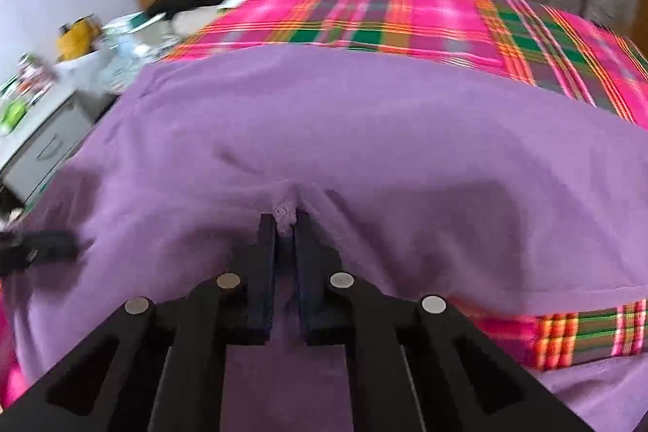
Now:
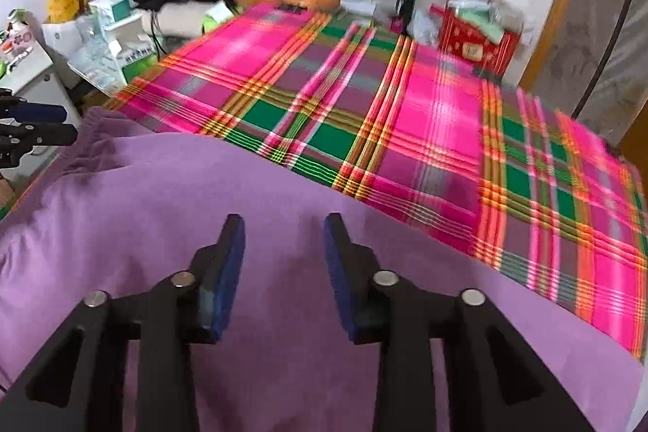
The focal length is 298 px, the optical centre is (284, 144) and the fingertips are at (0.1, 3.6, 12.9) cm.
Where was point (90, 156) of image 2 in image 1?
[154, 89]
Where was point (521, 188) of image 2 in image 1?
[531, 46]
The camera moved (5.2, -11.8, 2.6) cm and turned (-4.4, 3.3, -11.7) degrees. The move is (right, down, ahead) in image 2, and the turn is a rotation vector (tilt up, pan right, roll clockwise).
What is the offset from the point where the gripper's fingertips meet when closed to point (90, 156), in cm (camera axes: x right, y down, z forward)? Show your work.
In image 1: (154, 89)
Lens distortion: too large to triangulate
Estimated depth ≈ 25.1 cm
Right of the camera ≈ -19.3 cm
Down from the camera ≈ 1.3 cm
Offset = (right, down, depth) - fingertips = (-19.3, 1.3, 25.1) - (0.1, 3.6, 12.9) = (-19.4, -2.3, 12.2) cm
Between the fingers? no
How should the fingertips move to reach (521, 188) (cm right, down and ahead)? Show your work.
In image 1: (531, 46)
Lens distortion: too large to triangulate
Estimated depth ≈ 22.4 cm
Right of the camera ≈ 23.7 cm
Down from the camera ≈ 4.4 cm
Offset = (right, down, depth) - fingertips = (23.7, 4.4, 22.4) - (0.1, 3.6, 12.9) = (23.6, 0.8, 9.5) cm
Between the fingers? no
